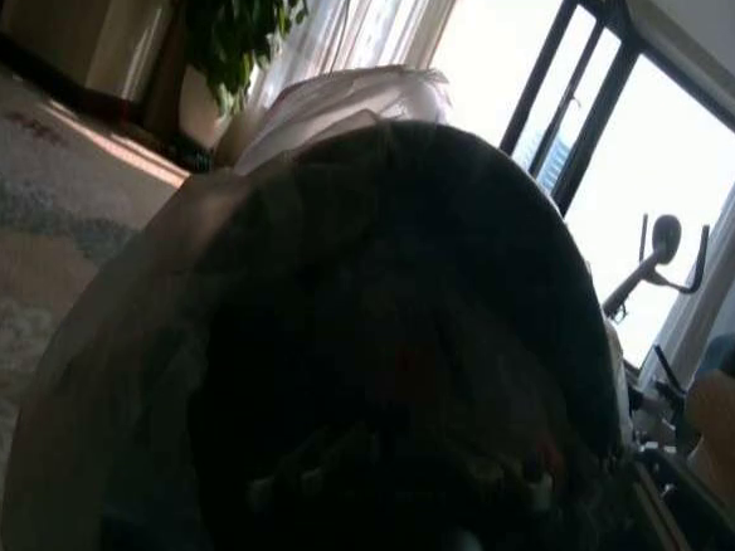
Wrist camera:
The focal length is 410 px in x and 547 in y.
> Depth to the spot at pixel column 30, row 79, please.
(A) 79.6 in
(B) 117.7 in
A
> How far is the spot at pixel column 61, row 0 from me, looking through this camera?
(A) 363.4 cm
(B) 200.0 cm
B
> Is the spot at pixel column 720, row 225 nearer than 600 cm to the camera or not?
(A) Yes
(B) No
A
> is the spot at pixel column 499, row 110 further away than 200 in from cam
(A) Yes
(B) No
B
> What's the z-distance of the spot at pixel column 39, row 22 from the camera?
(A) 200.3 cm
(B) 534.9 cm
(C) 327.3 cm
A
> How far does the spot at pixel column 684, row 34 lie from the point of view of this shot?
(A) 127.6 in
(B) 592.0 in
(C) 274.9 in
A
